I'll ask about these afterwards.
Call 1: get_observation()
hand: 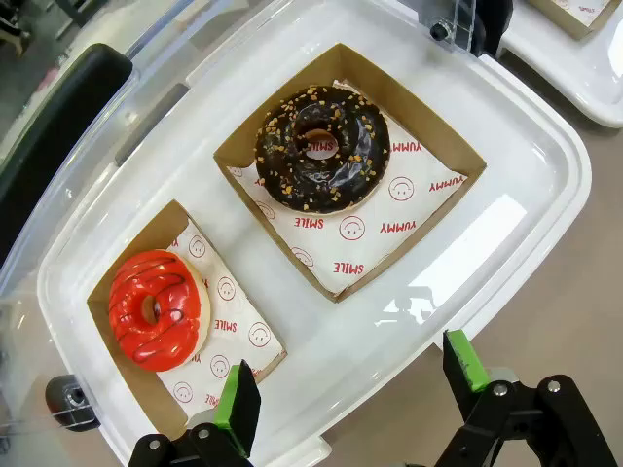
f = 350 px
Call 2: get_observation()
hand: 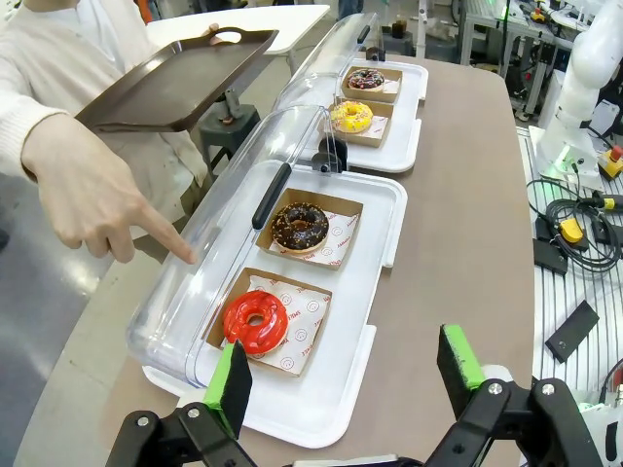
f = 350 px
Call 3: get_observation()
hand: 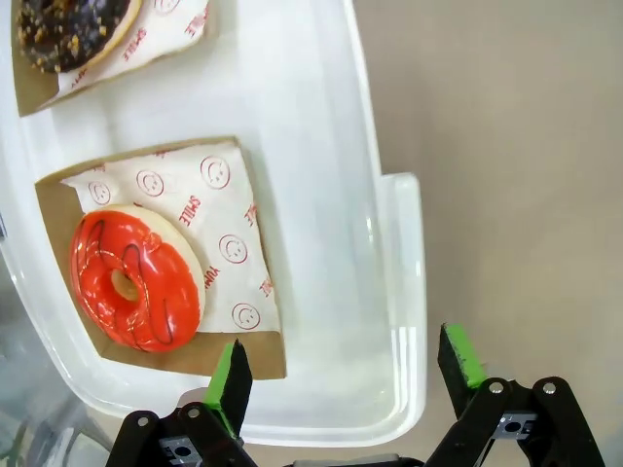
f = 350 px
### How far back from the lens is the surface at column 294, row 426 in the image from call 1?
Looks like 226 mm.

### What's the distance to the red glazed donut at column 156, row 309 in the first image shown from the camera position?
I'd say 248 mm.

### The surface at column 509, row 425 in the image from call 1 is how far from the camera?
It's 80 mm away.

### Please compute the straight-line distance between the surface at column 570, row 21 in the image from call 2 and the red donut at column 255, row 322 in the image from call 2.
Roughly 2628 mm in a straight line.

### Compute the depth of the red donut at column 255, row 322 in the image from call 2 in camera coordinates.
Approximately 488 mm.

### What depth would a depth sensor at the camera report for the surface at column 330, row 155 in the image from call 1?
It's roughly 233 mm from the lens.

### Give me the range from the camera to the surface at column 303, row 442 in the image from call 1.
214 mm from the camera.

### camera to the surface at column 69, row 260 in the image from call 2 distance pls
About 1767 mm from the camera.

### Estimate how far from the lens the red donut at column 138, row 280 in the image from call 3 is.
170 mm or so.

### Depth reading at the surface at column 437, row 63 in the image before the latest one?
937 mm.

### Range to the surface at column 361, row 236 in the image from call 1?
Maybe 239 mm.

